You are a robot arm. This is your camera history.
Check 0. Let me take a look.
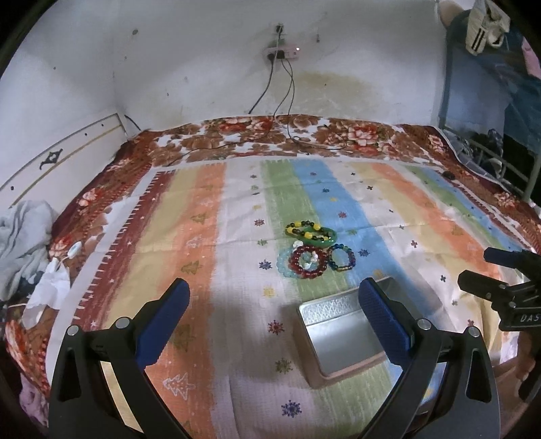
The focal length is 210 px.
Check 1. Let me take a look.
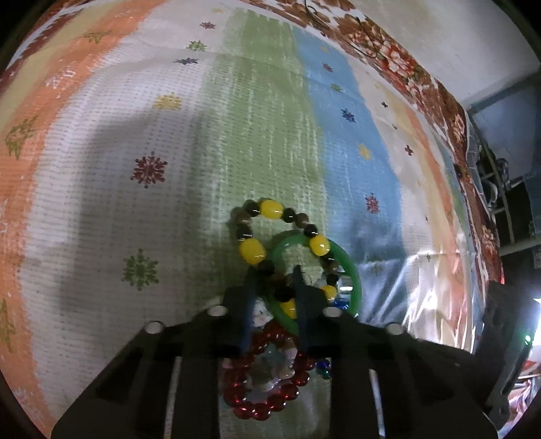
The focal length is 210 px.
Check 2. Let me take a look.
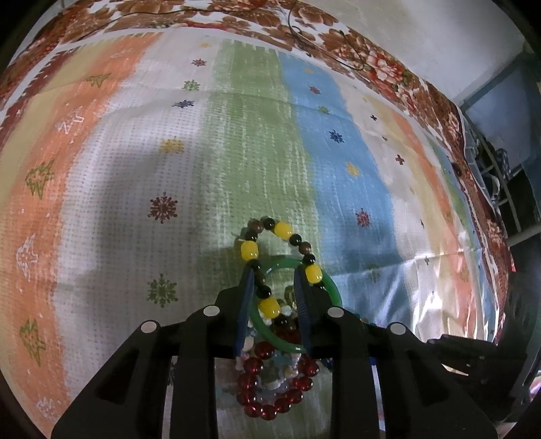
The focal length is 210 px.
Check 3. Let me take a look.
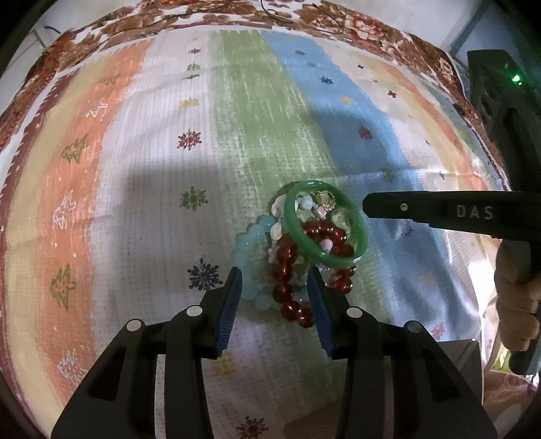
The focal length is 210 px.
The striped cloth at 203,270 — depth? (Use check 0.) 335 mm
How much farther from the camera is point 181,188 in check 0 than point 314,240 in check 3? 417 mm
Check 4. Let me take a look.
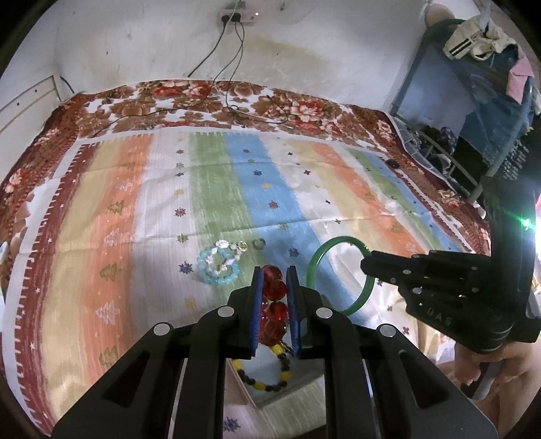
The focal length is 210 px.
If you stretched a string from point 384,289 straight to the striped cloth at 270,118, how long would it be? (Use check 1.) 189 mm
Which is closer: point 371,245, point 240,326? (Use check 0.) point 240,326
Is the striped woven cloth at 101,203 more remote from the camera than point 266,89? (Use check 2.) nope
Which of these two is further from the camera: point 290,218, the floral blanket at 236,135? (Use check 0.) the floral blanket at 236,135
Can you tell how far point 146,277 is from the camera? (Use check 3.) 117 mm
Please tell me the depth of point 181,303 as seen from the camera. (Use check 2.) 120 mm
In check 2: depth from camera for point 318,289 96 mm
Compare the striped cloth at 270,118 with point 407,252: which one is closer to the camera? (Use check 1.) the striped cloth at 270,118
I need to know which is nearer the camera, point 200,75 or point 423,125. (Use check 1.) point 200,75
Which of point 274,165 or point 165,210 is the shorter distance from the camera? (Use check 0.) point 165,210
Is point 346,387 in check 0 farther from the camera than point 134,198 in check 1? yep
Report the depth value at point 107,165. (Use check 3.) 136 mm
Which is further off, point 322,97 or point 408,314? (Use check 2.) point 322,97
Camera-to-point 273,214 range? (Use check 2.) 171 mm
